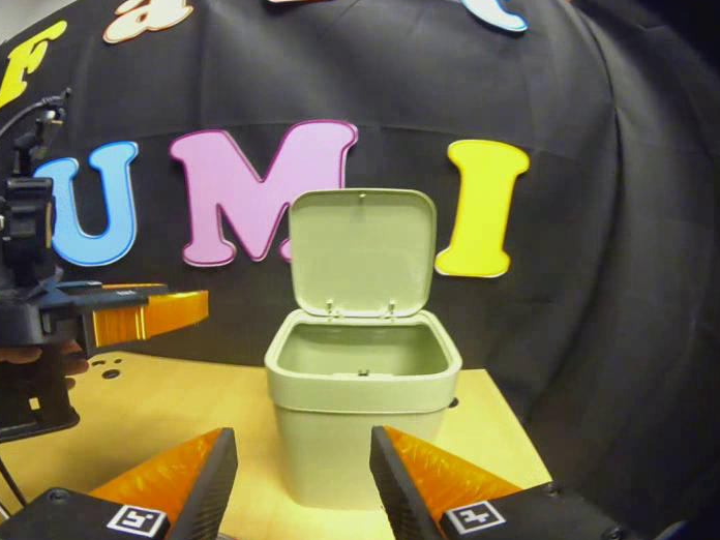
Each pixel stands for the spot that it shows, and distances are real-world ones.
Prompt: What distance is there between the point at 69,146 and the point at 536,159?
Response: 99.1 centimeters

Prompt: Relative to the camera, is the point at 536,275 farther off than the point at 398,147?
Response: yes

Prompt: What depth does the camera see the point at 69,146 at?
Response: 48.4 centimeters

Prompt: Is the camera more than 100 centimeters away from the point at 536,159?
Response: no

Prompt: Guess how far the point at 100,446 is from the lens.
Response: 40.1 centimeters

